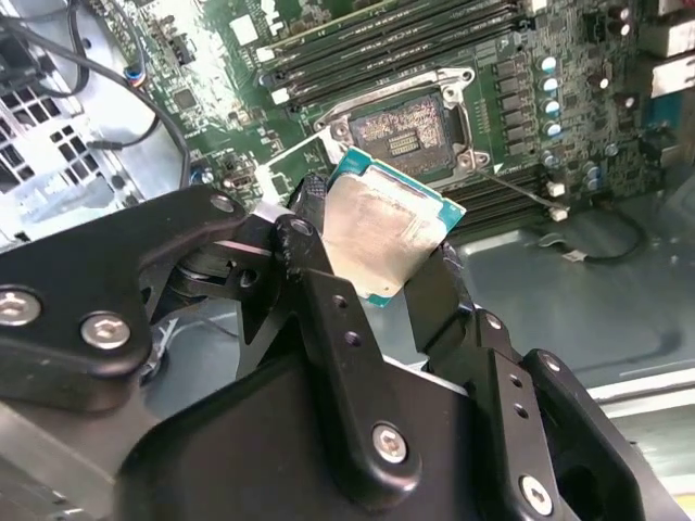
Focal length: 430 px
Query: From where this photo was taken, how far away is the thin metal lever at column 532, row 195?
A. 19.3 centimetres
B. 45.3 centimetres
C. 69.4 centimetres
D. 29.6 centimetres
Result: D. 29.6 centimetres
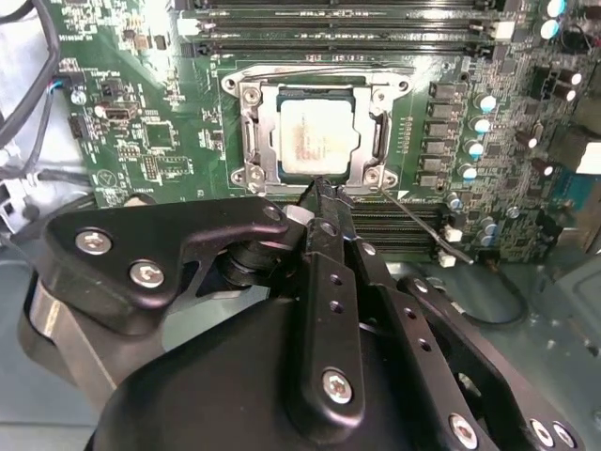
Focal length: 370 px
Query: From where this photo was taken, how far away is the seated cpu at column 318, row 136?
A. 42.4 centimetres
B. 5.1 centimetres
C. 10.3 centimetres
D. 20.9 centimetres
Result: D. 20.9 centimetres
